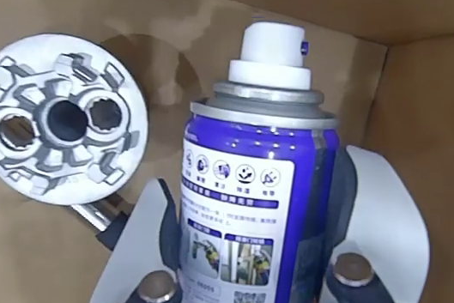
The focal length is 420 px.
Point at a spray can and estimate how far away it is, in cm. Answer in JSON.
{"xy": [262, 144], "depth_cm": 9.6}
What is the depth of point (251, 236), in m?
0.10
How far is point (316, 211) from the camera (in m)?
0.10
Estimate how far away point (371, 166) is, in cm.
10.6
